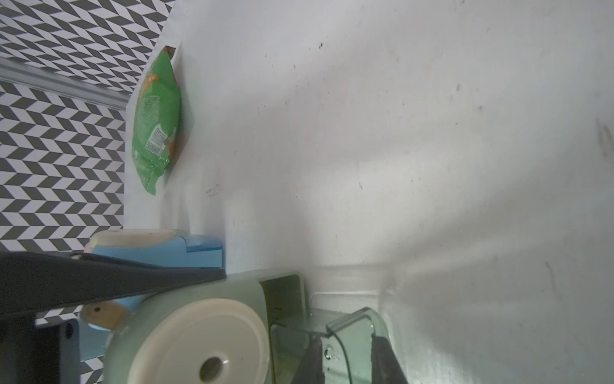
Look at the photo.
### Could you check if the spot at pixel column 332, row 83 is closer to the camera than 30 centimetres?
yes

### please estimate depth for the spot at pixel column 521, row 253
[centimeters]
about 7.4 centimetres

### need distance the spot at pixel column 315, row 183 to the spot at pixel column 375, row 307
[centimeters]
about 6.9 centimetres

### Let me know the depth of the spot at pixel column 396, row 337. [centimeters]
about 10.4 centimetres

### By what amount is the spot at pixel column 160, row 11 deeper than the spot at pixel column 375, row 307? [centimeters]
about 30.8 centimetres

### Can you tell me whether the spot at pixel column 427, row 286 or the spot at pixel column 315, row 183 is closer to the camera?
the spot at pixel column 427, row 286

